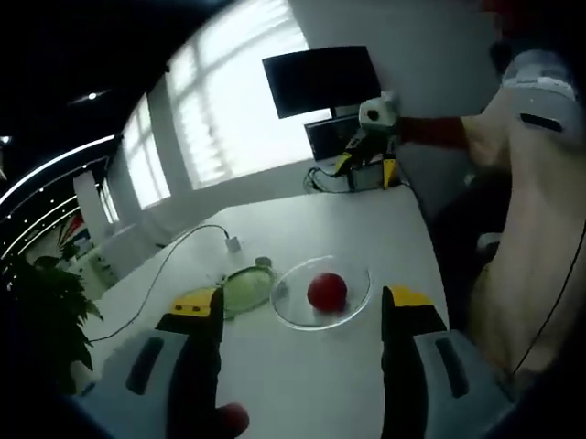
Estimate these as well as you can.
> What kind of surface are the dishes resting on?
A white tabletop
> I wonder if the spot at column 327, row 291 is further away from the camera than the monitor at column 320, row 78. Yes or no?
No.
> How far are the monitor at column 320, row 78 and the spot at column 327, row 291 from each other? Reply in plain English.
A string stretched from the monitor at column 320, row 78 to the spot at column 327, row 291 would measure 100.2 centimetres.
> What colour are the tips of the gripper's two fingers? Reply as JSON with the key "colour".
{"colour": "yellow"}
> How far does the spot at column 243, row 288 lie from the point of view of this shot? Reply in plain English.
The spot at column 243, row 288 sits 42.7 centimetres from the camera.
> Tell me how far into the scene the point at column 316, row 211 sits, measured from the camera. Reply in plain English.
Seen from the camera, the point at column 316, row 211 lies at a depth of 78.2 centimetres.
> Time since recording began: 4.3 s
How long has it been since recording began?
4.3 seconds
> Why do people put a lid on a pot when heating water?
A lid traps heat and steam, so the water boils sooner.
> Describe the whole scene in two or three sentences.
A gripper with two fingers reaches over a white table that holds a clear dish with a round red object in it and a green dish beside it. Behind the table are dark screens and bright windows, and a person in a light-coloured top stands on the right. There is a leafy green plant on the left.
